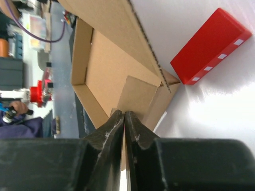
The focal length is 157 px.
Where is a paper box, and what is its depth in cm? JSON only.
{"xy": [103, 56], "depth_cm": 26.7}
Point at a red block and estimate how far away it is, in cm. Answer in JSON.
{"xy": [209, 46], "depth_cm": 11.9}
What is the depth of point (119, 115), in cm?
12.6
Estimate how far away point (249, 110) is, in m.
0.110
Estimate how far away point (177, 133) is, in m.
0.161
